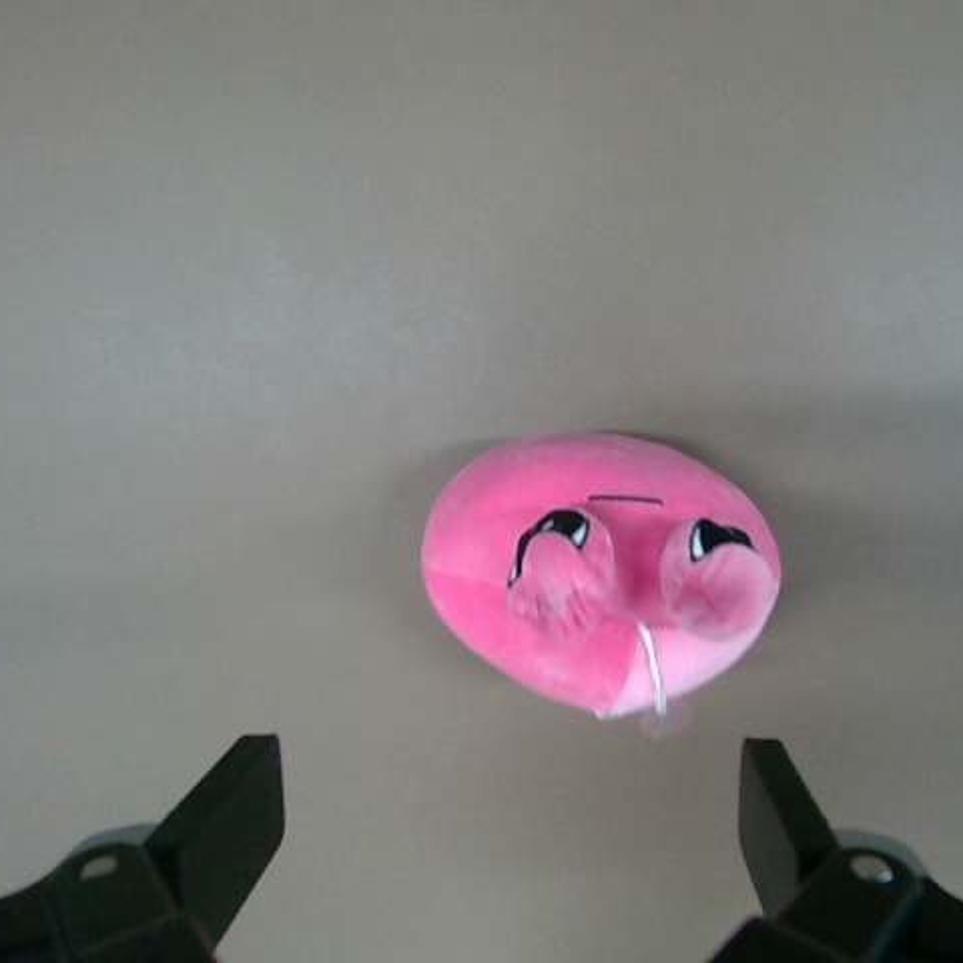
Does the end effector need a leftward or rightward shift to align with the pink toy?

right

Ignoring left-right and up-down, how far ahead of the fingers along the tool axis is the pink toy, in centimeters?

14.8

What up/down adjustment of the end effector, in its own frame, centers it on the pink toy, in centimeters?

2.1 up

